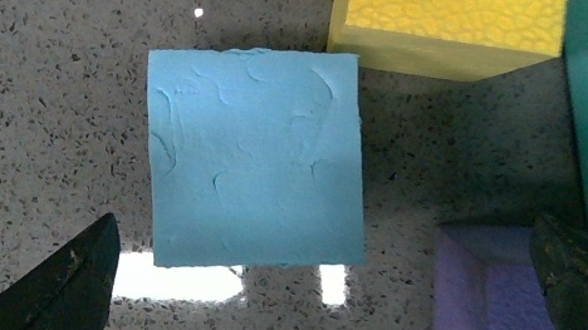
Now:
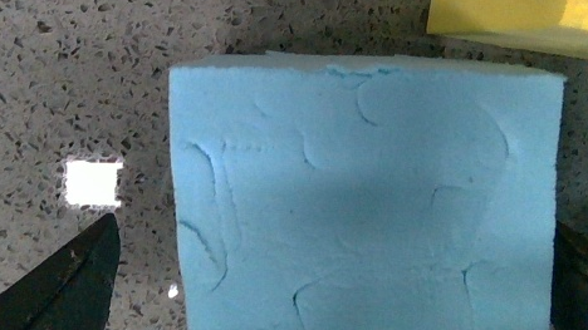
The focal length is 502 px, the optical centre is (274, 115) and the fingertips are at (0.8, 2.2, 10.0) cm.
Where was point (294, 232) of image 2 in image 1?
[213, 140]
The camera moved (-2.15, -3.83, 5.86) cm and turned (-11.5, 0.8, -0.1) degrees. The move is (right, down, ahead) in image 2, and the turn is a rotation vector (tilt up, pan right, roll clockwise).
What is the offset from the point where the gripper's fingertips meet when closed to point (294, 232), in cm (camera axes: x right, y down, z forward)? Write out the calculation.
Match in image 1: (213, 140)
Lens distortion: small
Without the rotation = (213, 140) rotated by (11.5, -0.8, 0.1) degrees = (205, 38)
Parallax in y = 38 − 232 = -194 px
Pixels from centre = 38 − 115 = -77 px
Depth = (focal length × move down − pixels from centre × move ahead) / parallax = (502 × (-3.83) − (-77) × 5.86) / (-194) = (-1922.66 − (-451.22)) / (-194) = -1471.44 / (-194) = 7.6 cm
Right of the camera = (x − centre x) × depth / focal length = (294 − 274) × 7.6 / 502 = 0.3 cm
Down from the camera = (y − centre y) × depth / focal length = (232 − 115) × 7.6 / 502 = 1.8 cm
Offset = (right, down, depth) − fingertips = (0.3, 1.8, 7.6) − (0.8, 2.2, 10.0) = (-0.5, -0.4, -2.4) cm
Between the fingers? maybe
